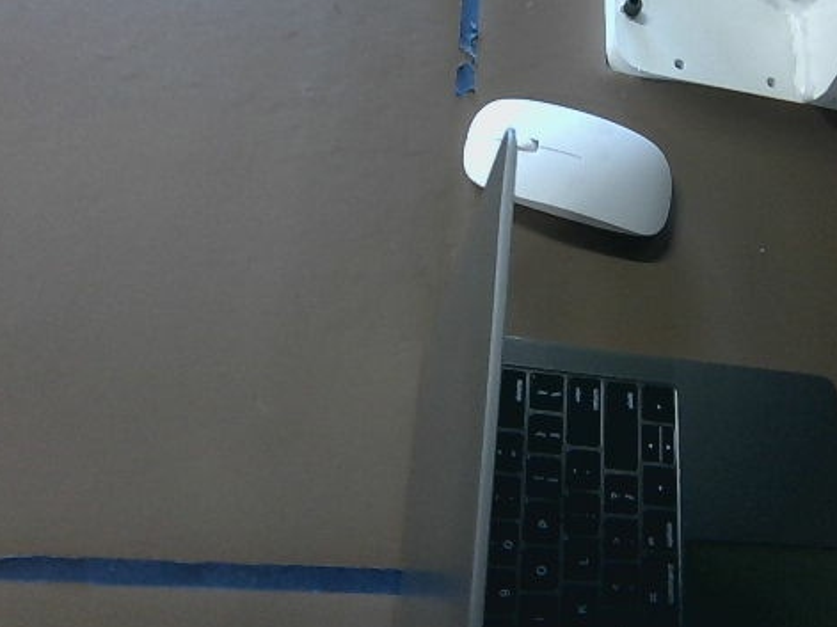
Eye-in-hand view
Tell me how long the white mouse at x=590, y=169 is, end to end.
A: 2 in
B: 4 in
B
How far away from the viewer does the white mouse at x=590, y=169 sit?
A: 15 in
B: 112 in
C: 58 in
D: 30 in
A
